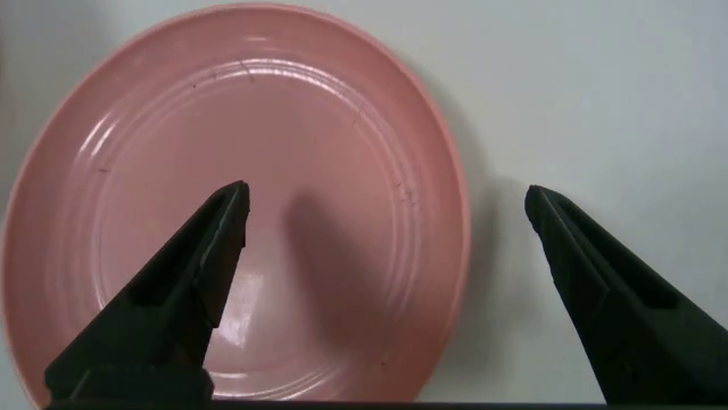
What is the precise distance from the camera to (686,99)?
160 mm

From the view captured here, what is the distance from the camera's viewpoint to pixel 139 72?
0.170 metres

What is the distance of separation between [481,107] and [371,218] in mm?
73

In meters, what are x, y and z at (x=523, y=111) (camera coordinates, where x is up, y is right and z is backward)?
(0.042, 0.072, -0.165)

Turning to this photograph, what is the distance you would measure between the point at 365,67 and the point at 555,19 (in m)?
0.099

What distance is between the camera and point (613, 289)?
0.080 metres

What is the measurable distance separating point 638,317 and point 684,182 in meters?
0.114

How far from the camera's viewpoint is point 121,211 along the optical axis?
169 mm

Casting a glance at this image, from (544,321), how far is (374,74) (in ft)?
0.392

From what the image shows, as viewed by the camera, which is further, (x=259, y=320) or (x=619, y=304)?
(x=259, y=320)

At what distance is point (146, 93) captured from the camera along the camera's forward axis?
173 millimetres

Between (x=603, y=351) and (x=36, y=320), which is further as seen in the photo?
(x=36, y=320)

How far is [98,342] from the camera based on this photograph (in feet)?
0.212

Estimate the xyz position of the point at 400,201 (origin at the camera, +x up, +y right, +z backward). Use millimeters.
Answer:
(1, 15, -148)

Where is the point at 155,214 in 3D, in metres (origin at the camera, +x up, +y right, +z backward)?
(-0.004, -0.093, -0.166)

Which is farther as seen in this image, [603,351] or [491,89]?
[491,89]

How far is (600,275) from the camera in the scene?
85 mm

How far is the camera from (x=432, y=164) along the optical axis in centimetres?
14.5

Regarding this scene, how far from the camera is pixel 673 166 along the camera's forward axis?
153 mm

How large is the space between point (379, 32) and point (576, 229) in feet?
0.442

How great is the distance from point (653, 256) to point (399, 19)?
153 millimetres
